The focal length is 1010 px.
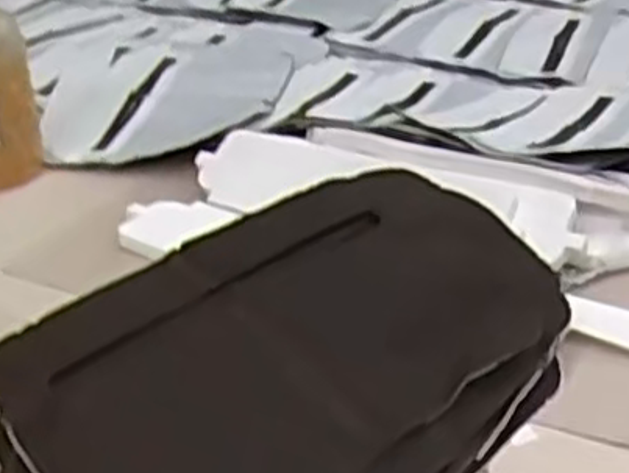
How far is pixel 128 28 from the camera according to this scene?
2.794 ft

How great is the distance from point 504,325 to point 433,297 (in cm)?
3.2

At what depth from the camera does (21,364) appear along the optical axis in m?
0.383

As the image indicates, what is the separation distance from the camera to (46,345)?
1.279 feet

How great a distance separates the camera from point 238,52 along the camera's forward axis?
2.662 feet

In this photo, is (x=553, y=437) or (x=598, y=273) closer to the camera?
(x=553, y=437)

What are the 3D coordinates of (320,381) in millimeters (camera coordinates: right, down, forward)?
(2, 55, 382)

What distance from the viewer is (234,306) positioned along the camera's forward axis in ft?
1.331

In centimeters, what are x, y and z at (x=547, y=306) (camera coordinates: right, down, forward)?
(10.0, 3.0, 43.4)

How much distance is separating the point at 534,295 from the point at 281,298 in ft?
0.370

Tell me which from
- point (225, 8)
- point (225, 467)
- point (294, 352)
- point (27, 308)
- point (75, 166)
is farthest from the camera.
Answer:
point (225, 8)

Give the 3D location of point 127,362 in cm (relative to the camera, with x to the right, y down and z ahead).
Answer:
(-7.1, 4.8, 38.4)

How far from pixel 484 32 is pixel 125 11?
0.320 metres

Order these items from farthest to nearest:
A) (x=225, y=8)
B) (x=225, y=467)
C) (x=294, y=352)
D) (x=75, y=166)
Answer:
(x=225, y=8) > (x=75, y=166) > (x=294, y=352) > (x=225, y=467)

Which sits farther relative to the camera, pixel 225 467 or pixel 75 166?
pixel 75 166

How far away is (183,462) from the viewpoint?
0.347 metres

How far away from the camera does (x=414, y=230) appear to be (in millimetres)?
459

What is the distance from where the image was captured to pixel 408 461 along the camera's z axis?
1.184ft

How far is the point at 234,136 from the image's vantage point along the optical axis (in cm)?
59.6

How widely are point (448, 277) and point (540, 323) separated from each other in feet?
0.144

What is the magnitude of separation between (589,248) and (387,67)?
1.126ft

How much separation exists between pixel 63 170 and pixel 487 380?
332 mm
